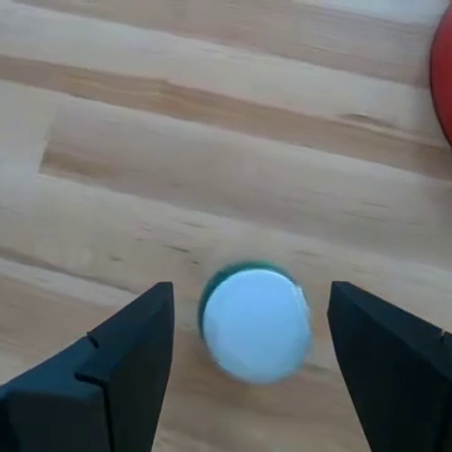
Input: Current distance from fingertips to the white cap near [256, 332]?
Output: 13mm
